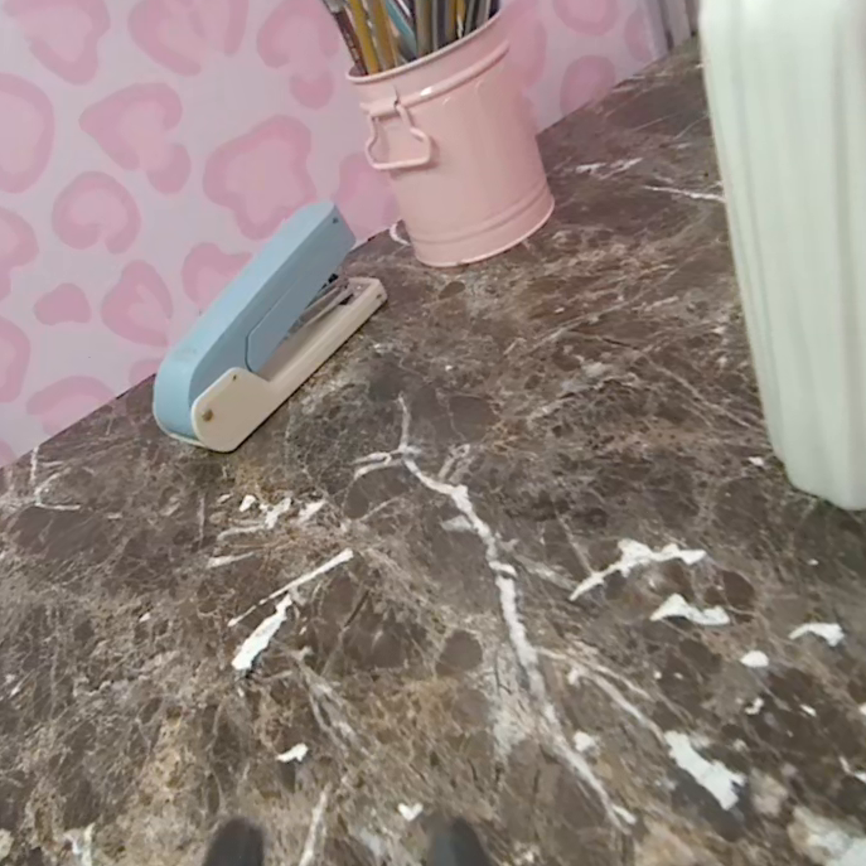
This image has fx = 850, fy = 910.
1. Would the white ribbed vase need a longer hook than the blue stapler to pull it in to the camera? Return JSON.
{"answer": "no"}
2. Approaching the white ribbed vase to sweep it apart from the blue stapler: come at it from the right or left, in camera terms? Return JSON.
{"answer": "left"}
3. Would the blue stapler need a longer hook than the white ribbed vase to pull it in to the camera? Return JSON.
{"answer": "yes"}
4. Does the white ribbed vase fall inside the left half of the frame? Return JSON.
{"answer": "no"}
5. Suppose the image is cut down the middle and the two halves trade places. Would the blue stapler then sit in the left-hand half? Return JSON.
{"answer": "no"}
